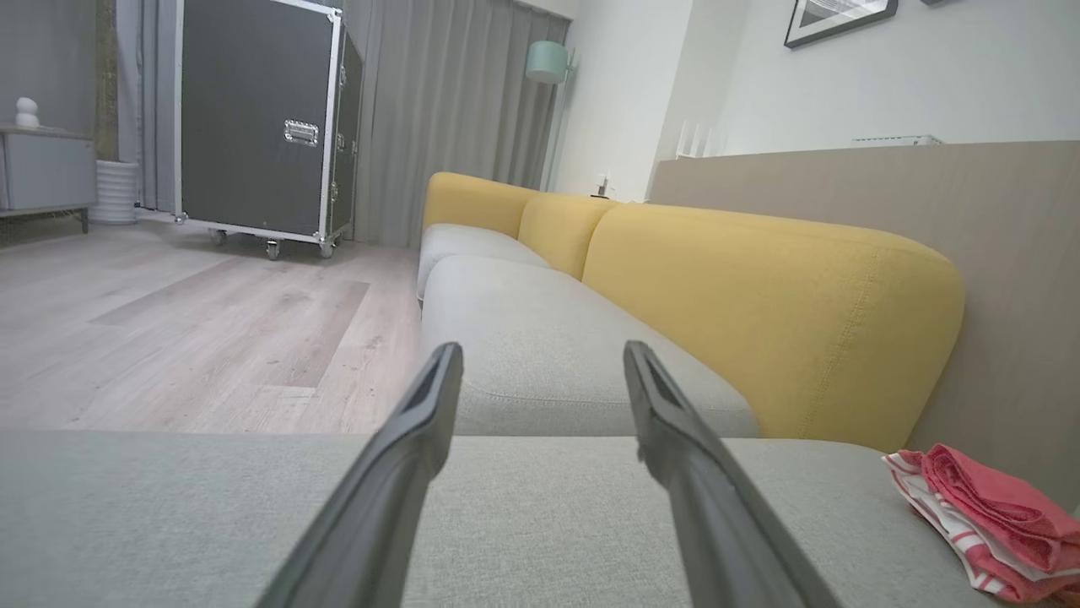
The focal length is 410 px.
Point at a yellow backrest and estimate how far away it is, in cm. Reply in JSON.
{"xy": [812, 306], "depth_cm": 71.1}
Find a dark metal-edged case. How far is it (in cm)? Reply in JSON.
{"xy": [272, 66], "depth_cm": 194.7}
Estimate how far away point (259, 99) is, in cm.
197.5
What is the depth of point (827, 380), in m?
0.69
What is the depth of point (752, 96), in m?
1.67
